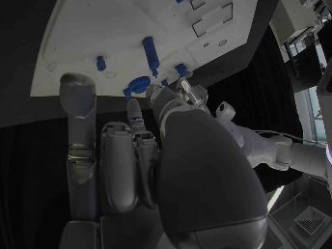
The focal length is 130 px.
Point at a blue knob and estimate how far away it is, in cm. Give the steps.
Location: (139, 86)
Endpoints: (123, 93), (149, 80)
Apparent size = √((149 - 123)² + (93 - 80)²) = 29 px
True size ≈ 7.7 cm
Distance from the camera = focal length · true size / apparent size = 130 · 7.7 / 29 = 34.5 cm
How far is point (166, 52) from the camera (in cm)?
25.3
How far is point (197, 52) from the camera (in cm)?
28.2
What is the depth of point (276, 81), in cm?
108.5
